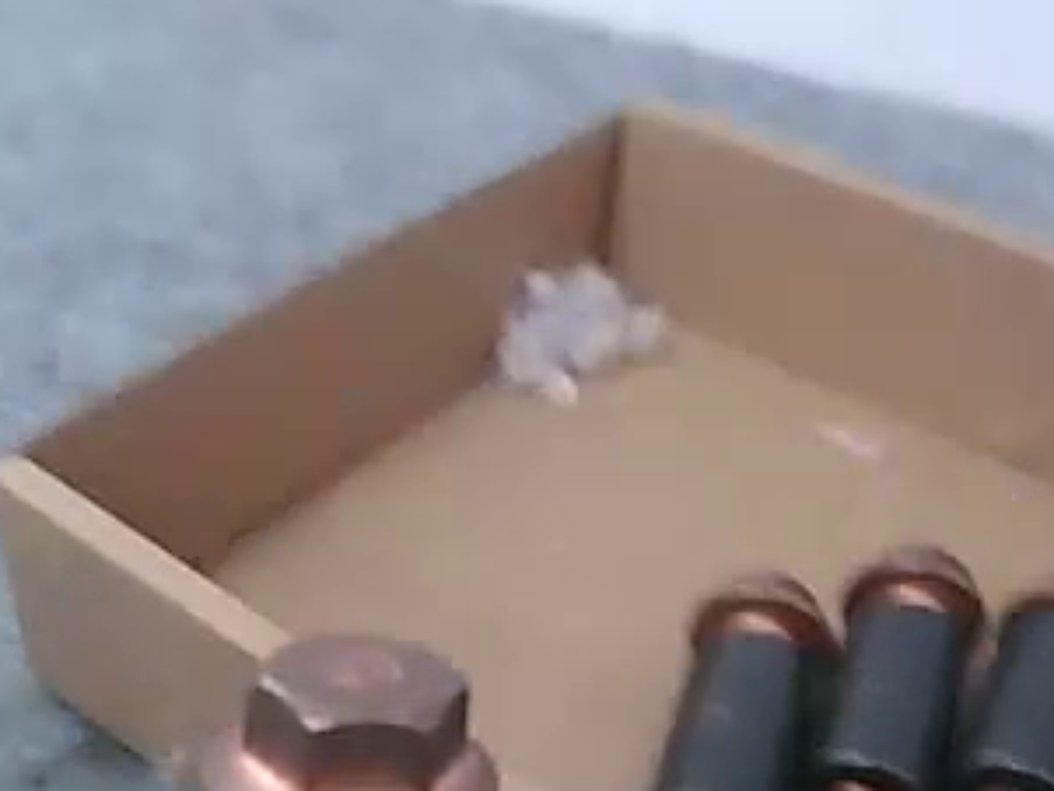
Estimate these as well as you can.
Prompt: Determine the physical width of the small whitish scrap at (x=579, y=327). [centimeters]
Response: 2.4 centimeters

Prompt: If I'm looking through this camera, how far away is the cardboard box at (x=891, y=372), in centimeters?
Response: 30.0 centimeters

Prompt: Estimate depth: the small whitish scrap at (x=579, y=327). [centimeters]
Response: 31.3 centimeters

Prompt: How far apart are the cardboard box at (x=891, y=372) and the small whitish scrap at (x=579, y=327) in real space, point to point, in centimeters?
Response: 5.9 centimeters

